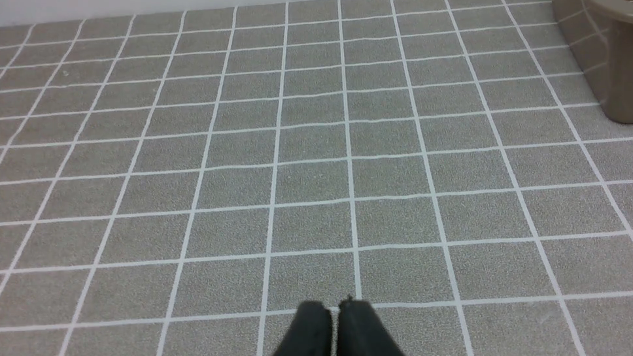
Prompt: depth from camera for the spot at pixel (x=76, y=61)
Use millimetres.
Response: 511 mm

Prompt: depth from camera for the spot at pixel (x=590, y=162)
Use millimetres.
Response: 356 mm

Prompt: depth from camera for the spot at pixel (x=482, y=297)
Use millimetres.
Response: 288 mm

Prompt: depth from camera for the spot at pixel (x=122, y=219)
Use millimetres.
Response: 353 mm

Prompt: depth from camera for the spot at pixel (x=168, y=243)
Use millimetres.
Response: 334 mm

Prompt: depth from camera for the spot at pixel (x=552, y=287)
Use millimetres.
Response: 289 mm

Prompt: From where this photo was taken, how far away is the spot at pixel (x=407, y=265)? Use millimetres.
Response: 307 mm

